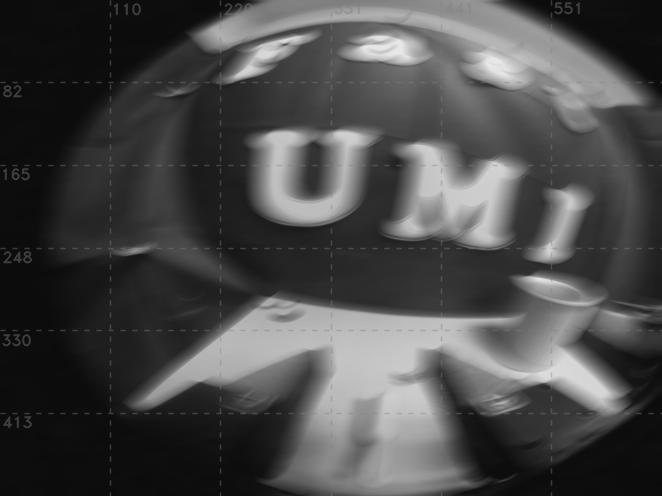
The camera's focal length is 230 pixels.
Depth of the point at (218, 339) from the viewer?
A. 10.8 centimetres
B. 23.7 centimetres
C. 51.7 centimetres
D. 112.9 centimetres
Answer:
C
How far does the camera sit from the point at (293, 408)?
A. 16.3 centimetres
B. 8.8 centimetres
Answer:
B
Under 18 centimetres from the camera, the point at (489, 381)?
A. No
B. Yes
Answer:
B
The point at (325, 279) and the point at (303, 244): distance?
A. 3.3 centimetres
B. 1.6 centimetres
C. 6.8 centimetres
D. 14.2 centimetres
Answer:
D
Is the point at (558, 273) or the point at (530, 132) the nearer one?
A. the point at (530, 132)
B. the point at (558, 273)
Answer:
A
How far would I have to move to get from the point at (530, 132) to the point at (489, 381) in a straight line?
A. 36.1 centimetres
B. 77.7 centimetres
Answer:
B
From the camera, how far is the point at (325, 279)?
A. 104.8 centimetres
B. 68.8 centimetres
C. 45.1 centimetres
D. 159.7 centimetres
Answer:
B
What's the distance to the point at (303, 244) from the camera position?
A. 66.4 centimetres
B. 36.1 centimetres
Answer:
A
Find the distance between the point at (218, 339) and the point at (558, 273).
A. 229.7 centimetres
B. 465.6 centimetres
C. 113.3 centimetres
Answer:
C
